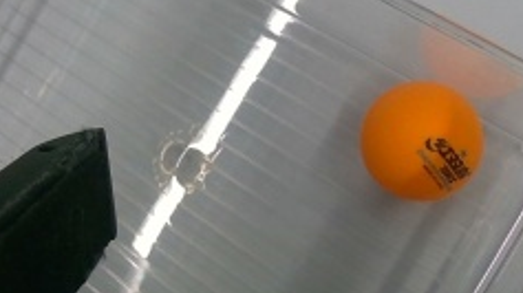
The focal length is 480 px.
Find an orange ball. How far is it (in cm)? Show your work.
Pixel: (422, 131)
Opposite edges: (363, 142), (482, 142)
Apparent size = 482 − 363 = 119 px
True size ≈ 3.8 cm
Distance = focal length × true size ÷ apparent size = 480 × 3.8 ÷ 119 = 15.3 cm
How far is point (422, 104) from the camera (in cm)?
15.1
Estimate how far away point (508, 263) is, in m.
0.176
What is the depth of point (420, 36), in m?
0.191
